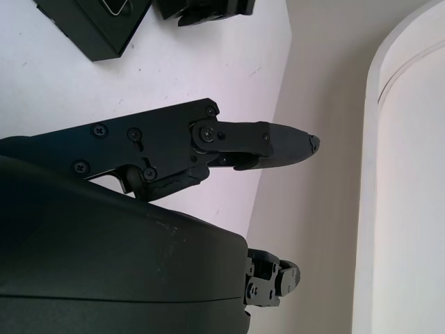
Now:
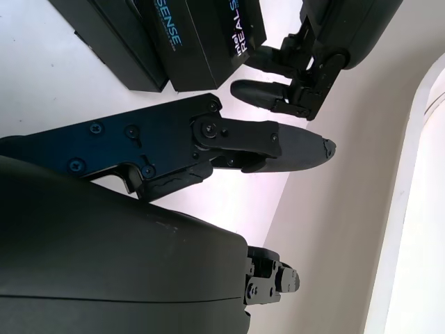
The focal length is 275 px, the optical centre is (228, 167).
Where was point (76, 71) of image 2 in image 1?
[42, 41]
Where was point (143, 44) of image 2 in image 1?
[99, 13]
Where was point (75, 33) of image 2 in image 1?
[37, 7]
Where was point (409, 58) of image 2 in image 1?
[360, 47]
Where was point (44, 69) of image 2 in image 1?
[12, 36]
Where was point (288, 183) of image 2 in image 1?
[265, 172]
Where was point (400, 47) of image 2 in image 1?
[350, 39]
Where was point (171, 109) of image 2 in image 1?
on the gripper
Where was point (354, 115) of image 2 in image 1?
[318, 102]
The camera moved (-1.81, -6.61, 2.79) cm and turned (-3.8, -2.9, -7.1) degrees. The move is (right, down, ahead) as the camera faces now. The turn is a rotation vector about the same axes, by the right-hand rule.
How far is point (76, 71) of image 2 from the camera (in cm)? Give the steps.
Match in image 1: (42, 41)
Lens distortion: small
Without the rotation = (42, 41) rotated by (3.8, 2.9, 7.1) degrees = (73, 1)
Parallax in y = 1 - 71 = -70 px
Pixels from centre = 1 - 167 = -166 px
Depth = (focal length × move down - pixels from centre × move ahead) / parallax = (275 × (-6.61) - (-166) × 2.79) / (-70) = (-1817.75 - (-463.14)) / (-70) = -1354.61 / (-70) = 19.4 cm
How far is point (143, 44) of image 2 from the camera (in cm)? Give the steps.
Match in image 1: (99, 13)
Lens distortion: small
Without the rotation = (99, 13) rotated by (3.8, 2.9, 7.1) degrees = (132, -23)
Parallax in y = -23 - 44 = -67 px
Pixels from centre = -23 - 167 = -190 px
Depth = (focal length × move down - pixels from centre × move ahead) / parallax = (275 × (-6.61) - (-190) × 2.79) / (-67) = (-1817.75 - (-530.1)) / (-67) = -1287.65 / (-67) = 19.2 cm
